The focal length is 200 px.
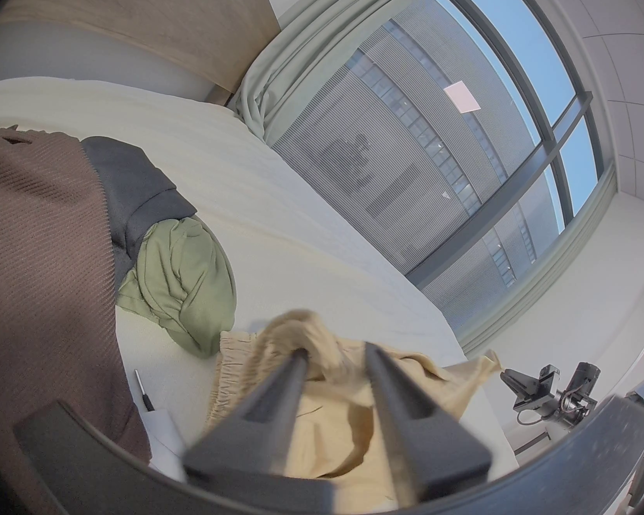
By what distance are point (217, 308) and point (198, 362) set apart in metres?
0.051

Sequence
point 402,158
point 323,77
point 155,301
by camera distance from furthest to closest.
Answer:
point 402,158
point 323,77
point 155,301

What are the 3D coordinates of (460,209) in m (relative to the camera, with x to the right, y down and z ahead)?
(0.960, -0.324, 1.189)

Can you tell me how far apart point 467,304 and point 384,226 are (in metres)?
1.041

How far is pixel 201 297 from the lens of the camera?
152 millimetres

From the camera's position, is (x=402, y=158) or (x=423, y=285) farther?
(x=423, y=285)

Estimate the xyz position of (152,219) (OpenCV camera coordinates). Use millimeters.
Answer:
(-146, -30, 142)

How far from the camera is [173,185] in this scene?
0.190 metres

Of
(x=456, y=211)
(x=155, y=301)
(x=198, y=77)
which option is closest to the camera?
(x=155, y=301)

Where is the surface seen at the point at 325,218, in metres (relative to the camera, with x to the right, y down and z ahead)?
(0.014, -0.149, 0.756)

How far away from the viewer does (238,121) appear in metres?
0.732

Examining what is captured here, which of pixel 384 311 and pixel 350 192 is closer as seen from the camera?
pixel 384 311

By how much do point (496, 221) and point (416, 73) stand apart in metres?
1.076

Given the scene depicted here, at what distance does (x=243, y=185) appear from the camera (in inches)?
15.92

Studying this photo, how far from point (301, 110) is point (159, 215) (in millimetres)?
965

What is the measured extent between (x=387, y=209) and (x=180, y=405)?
4.170 feet

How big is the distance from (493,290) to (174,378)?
80.11 inches

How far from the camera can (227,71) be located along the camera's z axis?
0.576 meters

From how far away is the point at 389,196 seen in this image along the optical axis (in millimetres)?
1158

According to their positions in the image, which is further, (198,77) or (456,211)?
(456,211)

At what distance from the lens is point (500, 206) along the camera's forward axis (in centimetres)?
103.5

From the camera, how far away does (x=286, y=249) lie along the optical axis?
369 millimetres

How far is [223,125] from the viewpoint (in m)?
0.570
